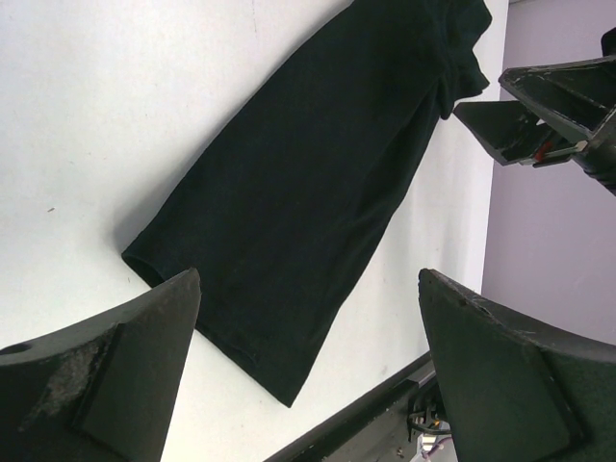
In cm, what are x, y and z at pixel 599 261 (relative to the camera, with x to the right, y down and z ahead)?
(55.9, 5.3, 72.2)

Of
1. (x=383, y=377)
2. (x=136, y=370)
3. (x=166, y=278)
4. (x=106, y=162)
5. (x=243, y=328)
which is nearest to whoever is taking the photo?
(x=136, y=370)

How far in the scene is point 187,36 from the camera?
0.228 meters

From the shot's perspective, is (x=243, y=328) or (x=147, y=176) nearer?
(x=147, y=176)

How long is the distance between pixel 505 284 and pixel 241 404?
2.362ft

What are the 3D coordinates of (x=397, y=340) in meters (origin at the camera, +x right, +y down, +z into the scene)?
(0.117, 0.143, 0.506)

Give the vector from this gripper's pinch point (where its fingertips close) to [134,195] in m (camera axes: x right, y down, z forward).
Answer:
(-0.100, -0.040, 0.066)

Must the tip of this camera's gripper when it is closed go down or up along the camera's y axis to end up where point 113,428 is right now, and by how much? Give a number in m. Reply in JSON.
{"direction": "down", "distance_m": 0.027}

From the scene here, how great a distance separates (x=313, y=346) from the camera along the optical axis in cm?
33.4

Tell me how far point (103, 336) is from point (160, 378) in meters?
0.034

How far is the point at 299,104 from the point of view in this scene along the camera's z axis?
0.992 ft

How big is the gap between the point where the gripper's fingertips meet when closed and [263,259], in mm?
143

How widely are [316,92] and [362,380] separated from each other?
0.323 m

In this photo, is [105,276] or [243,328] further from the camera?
[243,328]

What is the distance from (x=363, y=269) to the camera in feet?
1.293

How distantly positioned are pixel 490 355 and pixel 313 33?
0.987ft

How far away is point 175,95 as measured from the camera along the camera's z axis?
227mm

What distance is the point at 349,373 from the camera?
41.9 cm

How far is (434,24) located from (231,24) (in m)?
0.304

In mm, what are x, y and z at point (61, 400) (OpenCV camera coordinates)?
(-45, 30, 67)

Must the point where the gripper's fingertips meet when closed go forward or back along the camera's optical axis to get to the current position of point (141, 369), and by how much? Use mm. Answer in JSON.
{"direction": "back", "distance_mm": 51}

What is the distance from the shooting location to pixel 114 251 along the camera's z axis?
21.0cm

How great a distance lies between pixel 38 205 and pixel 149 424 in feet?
0.439

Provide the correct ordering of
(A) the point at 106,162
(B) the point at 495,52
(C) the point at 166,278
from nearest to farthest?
(A) the point at 106,162, (C) the point at 166,278, (B) the point at 495,52

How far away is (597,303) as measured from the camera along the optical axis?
2.389ft

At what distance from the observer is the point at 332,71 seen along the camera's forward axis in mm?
331

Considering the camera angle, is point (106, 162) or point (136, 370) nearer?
point (136, 370)
